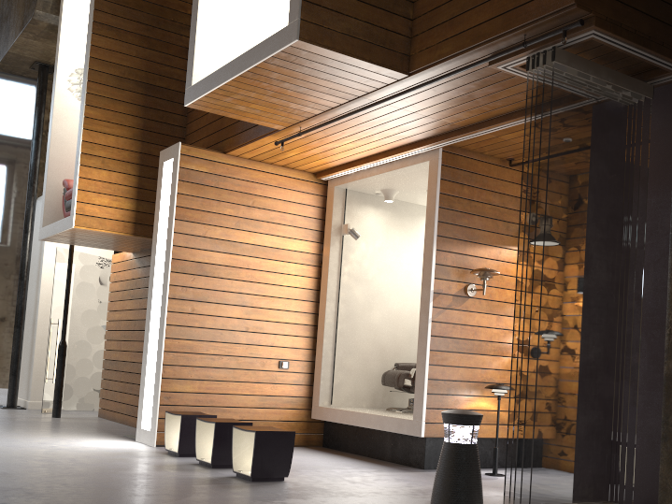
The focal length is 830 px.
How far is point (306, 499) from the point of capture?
218 inches

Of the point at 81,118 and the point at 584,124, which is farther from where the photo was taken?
the point at 81,118

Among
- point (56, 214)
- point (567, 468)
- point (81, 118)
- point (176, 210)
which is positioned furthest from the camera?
point (56, 214)

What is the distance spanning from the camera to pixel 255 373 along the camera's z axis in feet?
29.1

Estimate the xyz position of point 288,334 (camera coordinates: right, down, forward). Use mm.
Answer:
(-522, 906, 9112)

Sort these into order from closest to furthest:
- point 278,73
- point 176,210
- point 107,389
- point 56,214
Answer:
point 278,73, point 176,210, point 56,214, point 107,389

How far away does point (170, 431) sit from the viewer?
783 centimetres

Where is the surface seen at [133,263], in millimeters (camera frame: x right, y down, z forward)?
(-2643, 157, 11039)

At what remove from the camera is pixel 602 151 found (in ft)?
17.6

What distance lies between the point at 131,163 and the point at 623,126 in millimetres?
5893

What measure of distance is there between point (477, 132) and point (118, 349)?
618 cm

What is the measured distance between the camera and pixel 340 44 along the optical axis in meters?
5.85

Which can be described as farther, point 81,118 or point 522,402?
point 81,118

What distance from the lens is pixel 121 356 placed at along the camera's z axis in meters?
11.0

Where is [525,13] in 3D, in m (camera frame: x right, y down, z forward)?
(1.16, -1.46, 5.13)

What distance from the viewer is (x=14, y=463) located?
6.52m

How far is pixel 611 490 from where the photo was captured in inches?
205

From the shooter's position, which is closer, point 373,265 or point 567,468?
point 567,468

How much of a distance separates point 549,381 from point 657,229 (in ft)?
5.08

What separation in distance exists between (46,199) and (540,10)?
7.32 metres

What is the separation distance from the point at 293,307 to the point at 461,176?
2477 mm

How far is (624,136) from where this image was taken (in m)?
5.50

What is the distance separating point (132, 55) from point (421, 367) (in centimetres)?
498
